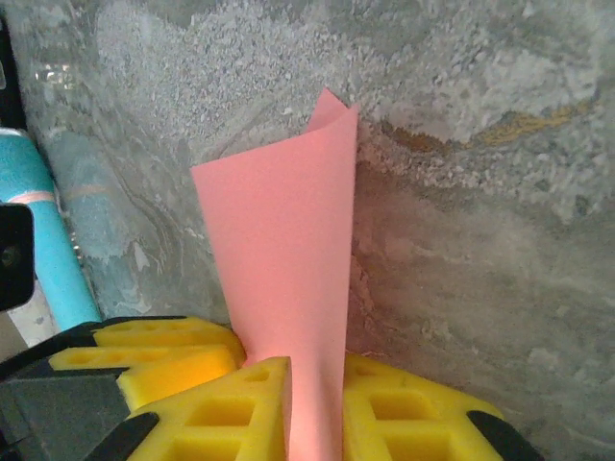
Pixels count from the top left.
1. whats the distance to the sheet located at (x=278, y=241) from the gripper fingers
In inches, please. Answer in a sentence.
The distance from the fingertips to the sheet located at (x=278, y=241) is 1.7in.
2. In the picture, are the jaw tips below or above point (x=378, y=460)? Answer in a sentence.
The jaw tips appear above point (x=378, y=460) in the picture.
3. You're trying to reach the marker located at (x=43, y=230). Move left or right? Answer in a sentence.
Relative to the end effector, the marker located at (x=43, y=230) falls on the left.
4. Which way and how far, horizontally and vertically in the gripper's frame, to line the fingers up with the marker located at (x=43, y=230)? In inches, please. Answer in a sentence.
In the gripper's frame, pointing the fingers straight at the marker located at (x=43, y=230) calls for a shift of 9.2in to the left and 2.7in down.
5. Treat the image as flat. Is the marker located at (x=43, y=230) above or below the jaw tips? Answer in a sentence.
In the image, the marker located at (x=43, y=230) is above the jaw tips.
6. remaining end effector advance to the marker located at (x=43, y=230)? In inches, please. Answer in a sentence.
The forward offset of the marker located at (x=43, y=230) from the gripper's fingertips along the gripper's axis is 8.9in.
